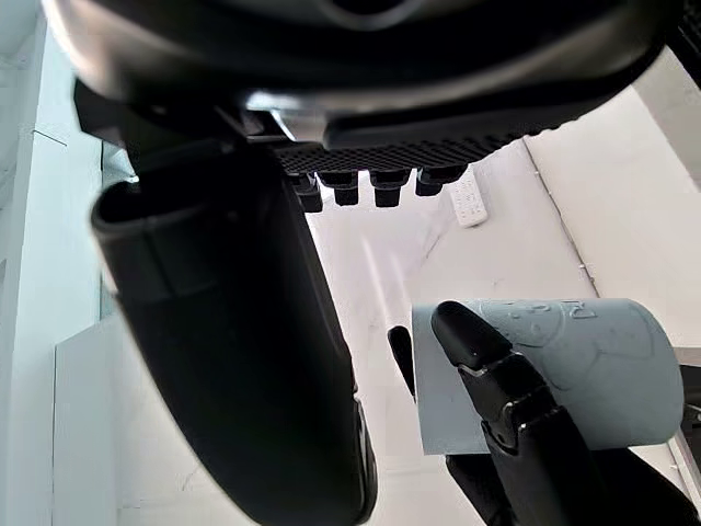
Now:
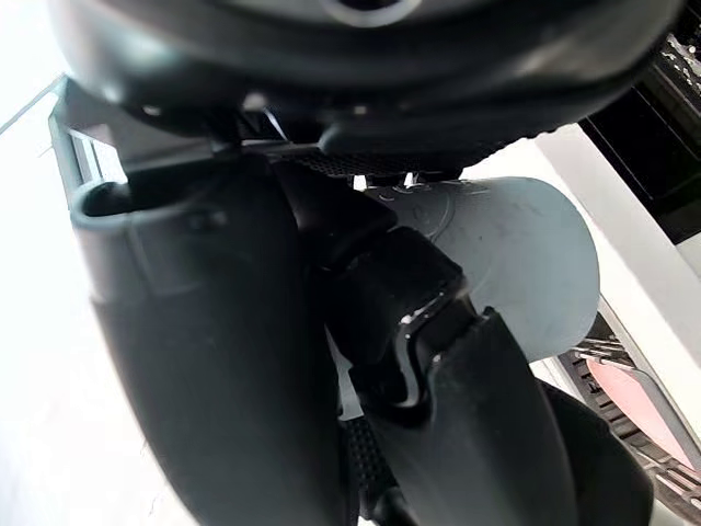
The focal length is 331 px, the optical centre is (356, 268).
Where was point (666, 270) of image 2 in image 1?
out of view
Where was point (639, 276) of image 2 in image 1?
out of view
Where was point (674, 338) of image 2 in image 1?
out of view
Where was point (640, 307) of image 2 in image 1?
out of view
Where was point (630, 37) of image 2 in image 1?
on the gripper
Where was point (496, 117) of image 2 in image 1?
on the gripper
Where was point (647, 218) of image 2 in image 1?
out of view
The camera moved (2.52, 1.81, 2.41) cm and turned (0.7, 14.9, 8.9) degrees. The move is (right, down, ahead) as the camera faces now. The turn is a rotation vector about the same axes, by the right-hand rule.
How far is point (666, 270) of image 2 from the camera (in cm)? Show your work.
Same point in image 1: out of view, so can't triangulate
Depth by eye ≈ 26.6 cm
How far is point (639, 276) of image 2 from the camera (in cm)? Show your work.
Same point in image 1: out of view, so can't triangulate
Depth by eye ≈ 27.3 cm
